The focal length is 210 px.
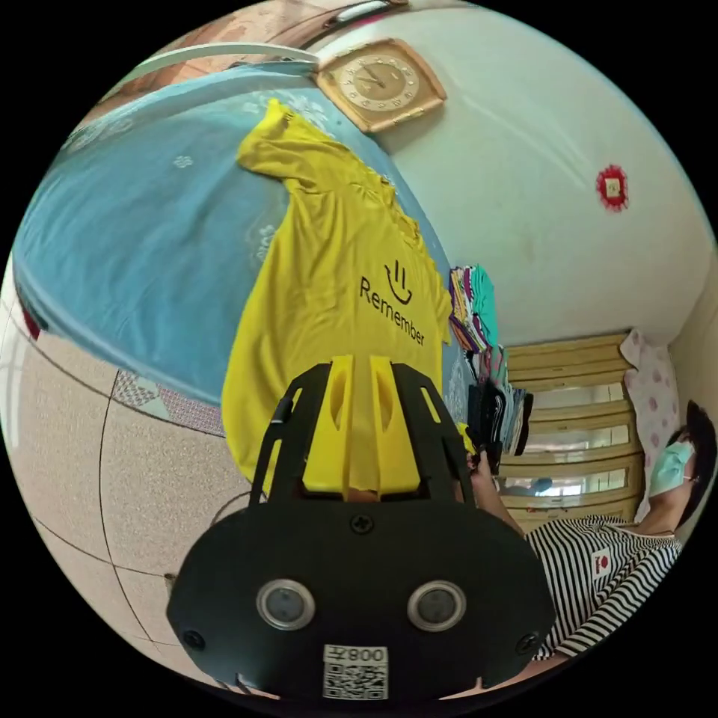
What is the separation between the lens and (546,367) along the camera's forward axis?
5.109ft

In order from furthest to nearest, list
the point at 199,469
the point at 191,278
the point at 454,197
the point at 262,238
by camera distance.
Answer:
1. the point at 454,197
2. the point at 199,469
3. the point at 262,238
4. the point at 191,278

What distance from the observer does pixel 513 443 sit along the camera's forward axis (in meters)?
0.996

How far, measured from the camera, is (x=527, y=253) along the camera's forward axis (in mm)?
951

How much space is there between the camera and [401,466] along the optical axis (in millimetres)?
67

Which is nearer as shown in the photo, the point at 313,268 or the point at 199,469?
the point at 313,268

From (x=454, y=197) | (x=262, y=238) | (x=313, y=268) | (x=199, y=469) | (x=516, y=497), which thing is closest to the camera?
(x=262, y=238)

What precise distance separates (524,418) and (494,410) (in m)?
0.199

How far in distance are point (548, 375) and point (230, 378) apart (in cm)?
229.8

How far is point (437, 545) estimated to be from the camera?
0.135 feet

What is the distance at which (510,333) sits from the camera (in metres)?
1.725

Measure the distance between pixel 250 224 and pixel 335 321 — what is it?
189mm

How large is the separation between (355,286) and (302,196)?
19.0 cm

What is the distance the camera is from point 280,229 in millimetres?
246

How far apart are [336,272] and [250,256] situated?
15.1 cm

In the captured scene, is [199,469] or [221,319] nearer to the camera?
[221,319]

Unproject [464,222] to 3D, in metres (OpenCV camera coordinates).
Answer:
(0.556, -0.788, 0.925)

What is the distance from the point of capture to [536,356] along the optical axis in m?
1.659

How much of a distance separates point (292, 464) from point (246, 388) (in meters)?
0.165

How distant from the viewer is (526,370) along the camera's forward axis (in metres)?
1.670

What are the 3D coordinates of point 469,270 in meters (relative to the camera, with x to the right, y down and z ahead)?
(0.613, -0.550, 1.056)

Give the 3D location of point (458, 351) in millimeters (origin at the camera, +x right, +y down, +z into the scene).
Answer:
(539, -80, 1125)
